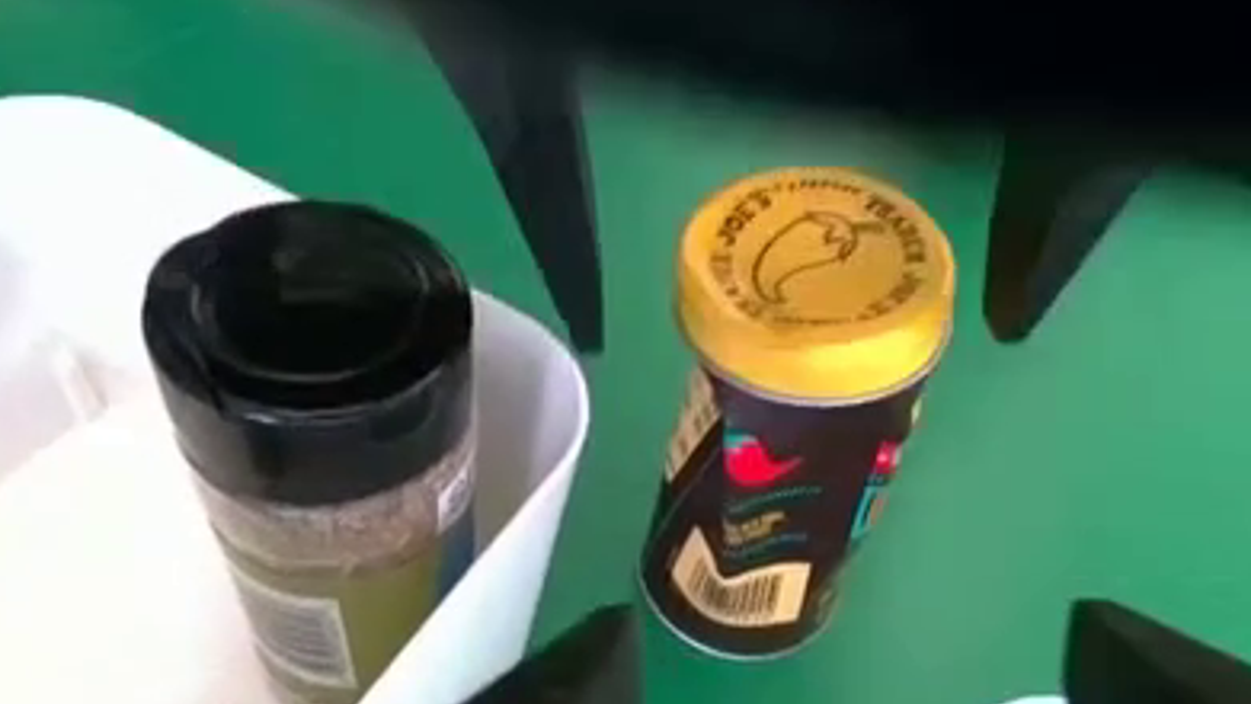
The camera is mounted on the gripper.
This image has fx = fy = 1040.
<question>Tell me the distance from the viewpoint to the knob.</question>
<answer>There isn't a knob in this view.</answer>
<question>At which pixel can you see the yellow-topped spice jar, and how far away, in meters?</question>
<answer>[798, 420], 0.179 m</answer>
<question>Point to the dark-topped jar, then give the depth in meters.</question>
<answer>[315, 392], 0.140 m</answer>
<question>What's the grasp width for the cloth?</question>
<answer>I can't find the cloth in this picture.</answer>
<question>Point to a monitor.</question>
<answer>I don't see the monitor anywhere in the frame.</answer>
